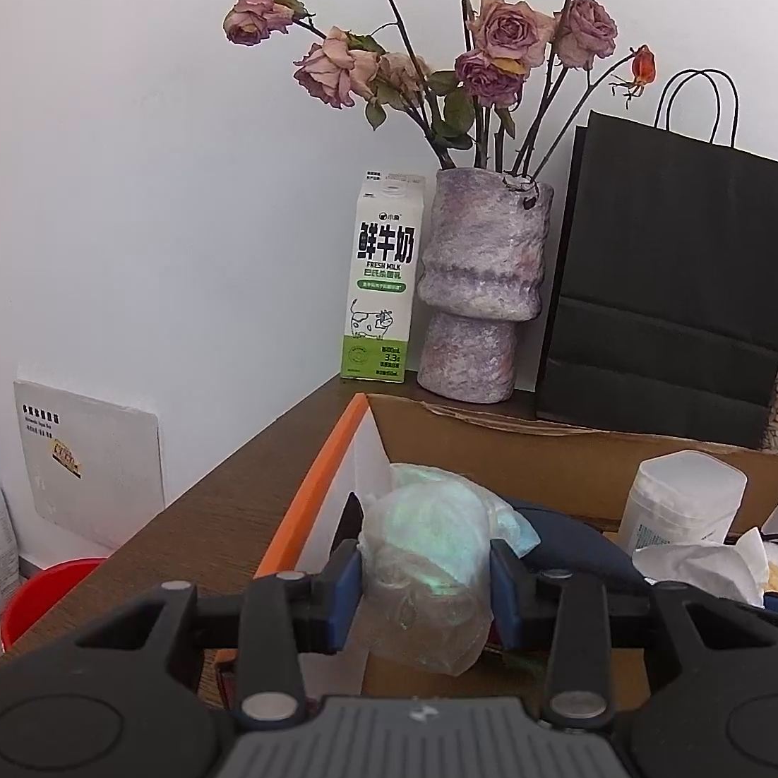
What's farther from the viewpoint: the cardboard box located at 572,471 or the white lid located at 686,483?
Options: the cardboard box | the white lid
the cardboard box

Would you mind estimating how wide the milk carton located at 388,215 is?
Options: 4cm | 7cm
7cm

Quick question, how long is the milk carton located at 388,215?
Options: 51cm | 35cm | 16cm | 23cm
23cm

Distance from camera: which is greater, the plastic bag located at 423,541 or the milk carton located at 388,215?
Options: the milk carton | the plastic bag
the milk carton

